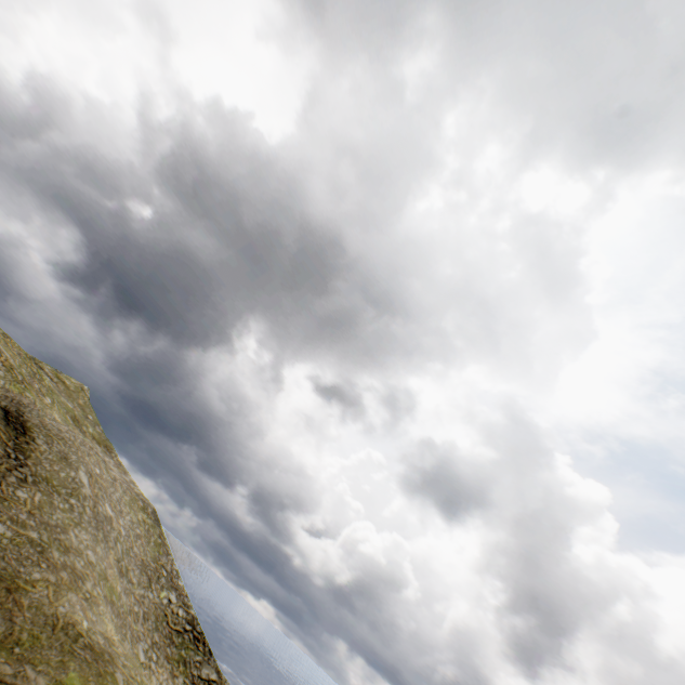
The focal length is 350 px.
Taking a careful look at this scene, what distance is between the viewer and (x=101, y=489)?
33.0 m

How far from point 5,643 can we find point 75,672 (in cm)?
327

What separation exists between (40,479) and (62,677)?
15055 mm

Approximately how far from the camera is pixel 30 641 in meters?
15.9

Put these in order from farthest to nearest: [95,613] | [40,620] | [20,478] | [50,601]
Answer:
1. [20,478]
2. [95,613]
3. [50,601]
4. [40,620]

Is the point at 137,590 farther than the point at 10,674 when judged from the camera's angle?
Yes

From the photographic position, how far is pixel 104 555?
28.1 meters

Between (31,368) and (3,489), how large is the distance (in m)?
27.6

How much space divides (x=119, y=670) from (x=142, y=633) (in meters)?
15.2

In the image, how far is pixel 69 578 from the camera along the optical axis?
21.1 meters

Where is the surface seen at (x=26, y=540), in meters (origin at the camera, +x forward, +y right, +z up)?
(20.41, -18.55, -11.66)

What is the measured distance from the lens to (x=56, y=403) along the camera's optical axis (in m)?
45.2

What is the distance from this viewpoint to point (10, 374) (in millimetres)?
34451

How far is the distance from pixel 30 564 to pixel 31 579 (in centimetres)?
109

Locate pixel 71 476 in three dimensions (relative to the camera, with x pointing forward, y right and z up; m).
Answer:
(28.90, -22.49, -11.20)

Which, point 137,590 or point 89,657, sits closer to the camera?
point 89,657

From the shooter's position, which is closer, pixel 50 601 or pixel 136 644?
pixel 50 601

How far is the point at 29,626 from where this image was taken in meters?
16.5

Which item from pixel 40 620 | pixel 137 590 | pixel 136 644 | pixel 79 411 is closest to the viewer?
pixel 40 620

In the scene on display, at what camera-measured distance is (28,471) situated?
2528 centimetres

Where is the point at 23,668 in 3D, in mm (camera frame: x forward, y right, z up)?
(14737, -13543, -13850)

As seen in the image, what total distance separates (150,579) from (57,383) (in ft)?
117

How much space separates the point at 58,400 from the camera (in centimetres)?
4687
